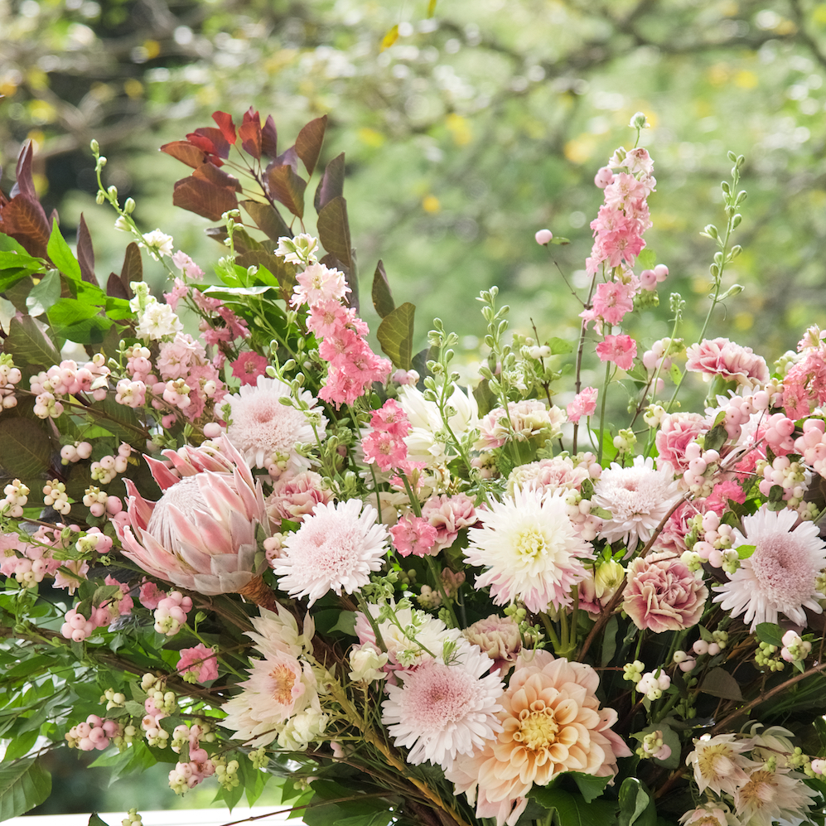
The pink king protea at x=200, y=524 is roughly 0.11 m across.
